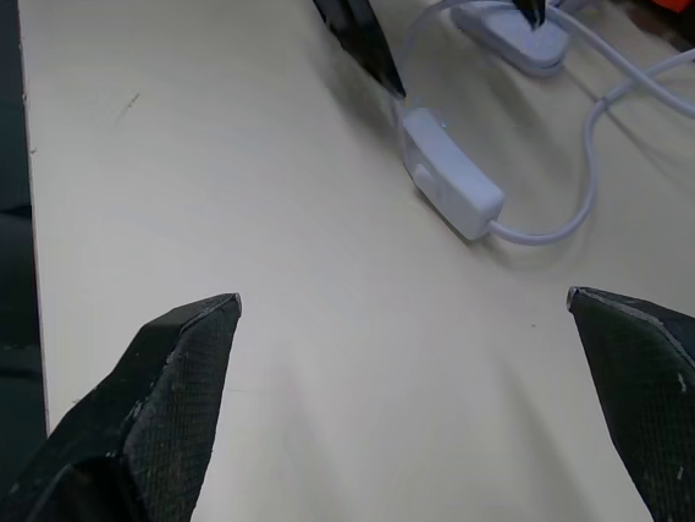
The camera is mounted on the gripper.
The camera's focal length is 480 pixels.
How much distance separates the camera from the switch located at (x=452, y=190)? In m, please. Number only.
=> 0.194
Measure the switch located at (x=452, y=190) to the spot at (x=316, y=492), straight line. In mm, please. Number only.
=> 123
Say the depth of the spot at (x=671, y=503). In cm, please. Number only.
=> 6.7
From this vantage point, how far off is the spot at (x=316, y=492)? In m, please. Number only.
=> 0.158
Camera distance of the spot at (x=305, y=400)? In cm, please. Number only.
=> 17.0
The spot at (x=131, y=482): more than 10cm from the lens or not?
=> No.
